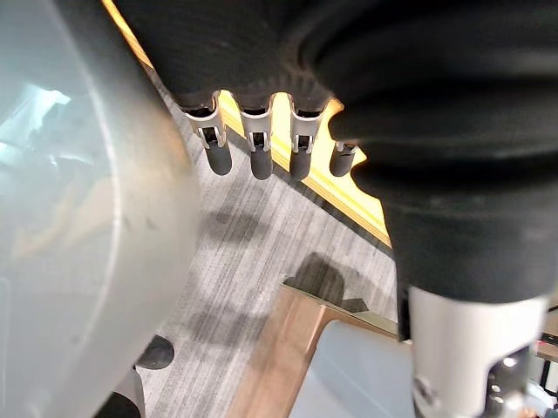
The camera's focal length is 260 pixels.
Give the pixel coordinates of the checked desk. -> Checked desk not found
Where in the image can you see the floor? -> (236, 262)
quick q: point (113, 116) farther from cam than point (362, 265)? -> No
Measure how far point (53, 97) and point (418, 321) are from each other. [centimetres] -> 9.7 cm
